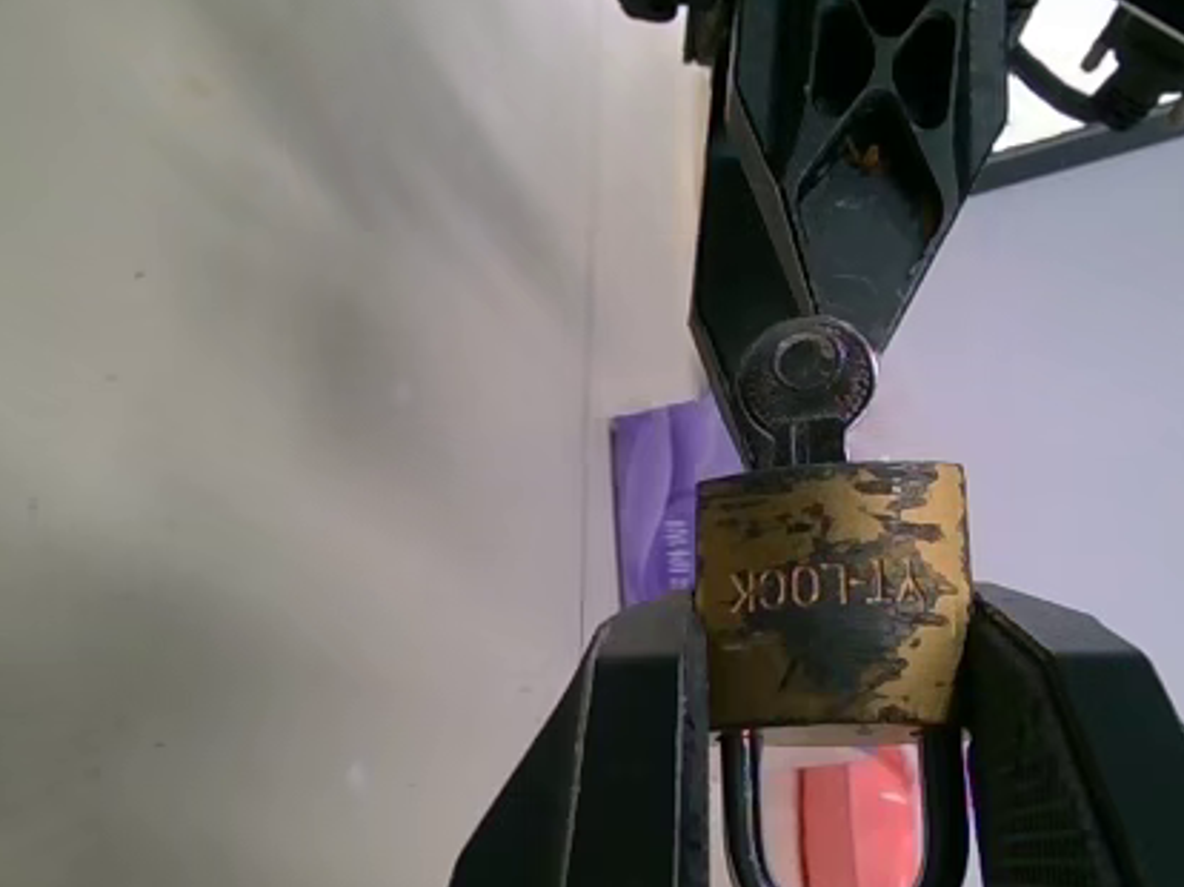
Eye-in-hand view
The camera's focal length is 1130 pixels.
how far apart the key and the brass padlock Answer: 2.2 centimeters
How wide is the brass padlock where the fingers would close on it? Answer: 2.3 centimeters
